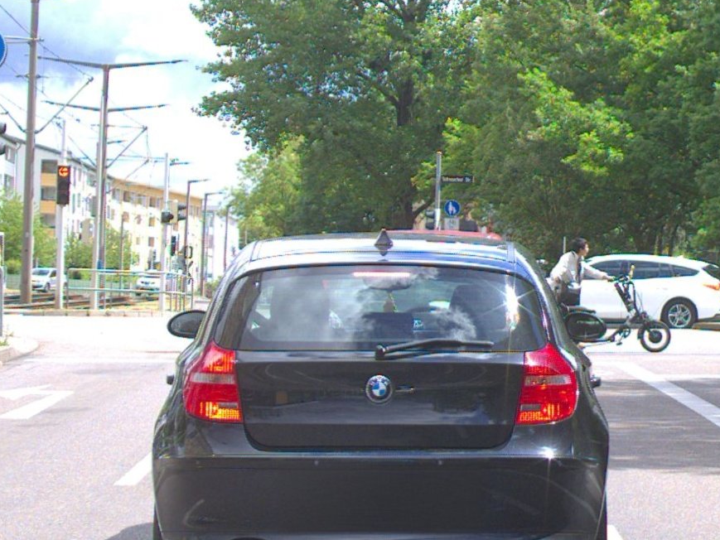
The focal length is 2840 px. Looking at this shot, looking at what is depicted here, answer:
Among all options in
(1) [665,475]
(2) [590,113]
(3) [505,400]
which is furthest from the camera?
(2) [590,113]

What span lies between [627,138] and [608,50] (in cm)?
383

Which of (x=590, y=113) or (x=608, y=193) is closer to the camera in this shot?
(x=590, y=113)

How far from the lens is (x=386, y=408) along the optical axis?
1008 centimetres

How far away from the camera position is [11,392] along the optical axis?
83.2 feet

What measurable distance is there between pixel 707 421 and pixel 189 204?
51132 millimetres

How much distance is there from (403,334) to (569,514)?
110cm

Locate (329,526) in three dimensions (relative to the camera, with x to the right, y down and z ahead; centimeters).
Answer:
(-11, 90, 1001)

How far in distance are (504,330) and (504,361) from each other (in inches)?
24.3

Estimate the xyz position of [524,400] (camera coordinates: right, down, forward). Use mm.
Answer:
(587, 463, 10124)

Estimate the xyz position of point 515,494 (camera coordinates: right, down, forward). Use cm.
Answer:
(55, 79, 1003)

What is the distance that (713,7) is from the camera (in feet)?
239

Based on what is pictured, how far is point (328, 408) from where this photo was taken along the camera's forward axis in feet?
33.1

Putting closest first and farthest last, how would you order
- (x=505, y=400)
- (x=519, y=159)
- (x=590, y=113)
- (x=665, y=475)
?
(x=505, y=400)
(x=665, y=475)
(x=590, y=113)
(x=519, y=159)

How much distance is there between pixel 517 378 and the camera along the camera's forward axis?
1024 centimetres

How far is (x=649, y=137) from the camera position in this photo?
6953 centimetres

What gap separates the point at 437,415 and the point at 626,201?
211ft

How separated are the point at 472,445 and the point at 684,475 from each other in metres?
7.12

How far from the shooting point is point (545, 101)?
253ft

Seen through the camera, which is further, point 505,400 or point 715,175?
point 715,175

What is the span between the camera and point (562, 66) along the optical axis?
78262 millimetres

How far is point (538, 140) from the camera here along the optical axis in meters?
78.7

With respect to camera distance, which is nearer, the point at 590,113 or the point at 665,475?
the point at 665,475
